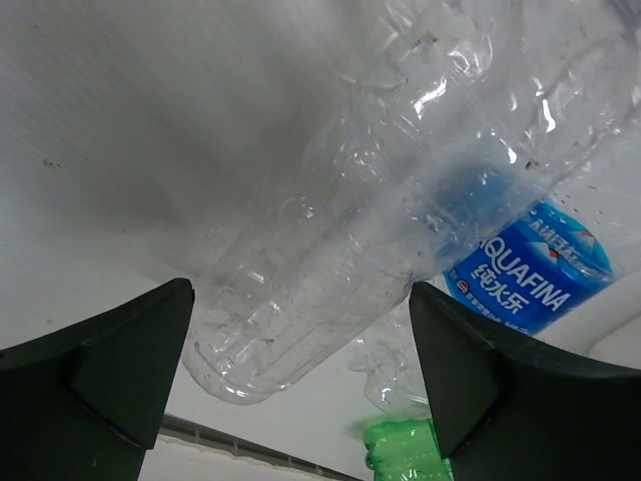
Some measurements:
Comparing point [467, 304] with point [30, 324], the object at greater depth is point [30, 324].
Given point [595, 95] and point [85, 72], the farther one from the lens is point [595, 95].
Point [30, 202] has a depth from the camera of 6.1 in.
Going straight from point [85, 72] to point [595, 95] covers 7.3 in.
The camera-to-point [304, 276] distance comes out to 8.2 in.
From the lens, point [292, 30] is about 4.8 in away.
